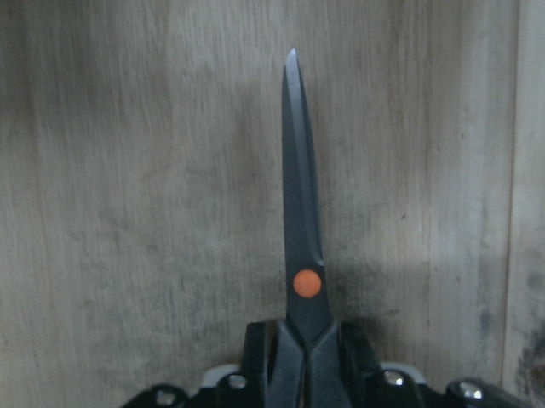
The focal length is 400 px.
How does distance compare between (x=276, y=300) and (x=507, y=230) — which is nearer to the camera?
(x=507, y=230)

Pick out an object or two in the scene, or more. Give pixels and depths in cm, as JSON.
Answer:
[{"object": "orange pivot screw", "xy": [306, 283], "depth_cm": 14.2}]

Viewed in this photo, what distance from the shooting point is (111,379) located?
0.553ft

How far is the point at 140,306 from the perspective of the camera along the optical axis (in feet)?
0.537

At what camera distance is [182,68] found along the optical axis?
0.488ft

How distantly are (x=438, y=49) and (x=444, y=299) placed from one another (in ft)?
0.320

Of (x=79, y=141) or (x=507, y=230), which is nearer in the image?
(x=507, y=230)

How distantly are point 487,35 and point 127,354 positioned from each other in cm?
18.3

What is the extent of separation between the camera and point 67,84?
14.8 centimetres

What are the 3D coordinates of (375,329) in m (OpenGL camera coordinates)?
(0.044, -0.054, -0.172)

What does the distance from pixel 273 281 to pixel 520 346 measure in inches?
3.52

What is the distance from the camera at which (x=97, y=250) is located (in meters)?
0.159

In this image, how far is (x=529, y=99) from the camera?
4.60 inches

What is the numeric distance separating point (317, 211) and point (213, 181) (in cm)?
4.4

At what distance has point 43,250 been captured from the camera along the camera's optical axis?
158 millimetres

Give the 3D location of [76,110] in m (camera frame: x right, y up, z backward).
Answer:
(-0.075, 0.036, -0.149)

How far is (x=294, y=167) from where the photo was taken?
13.9 centimetres
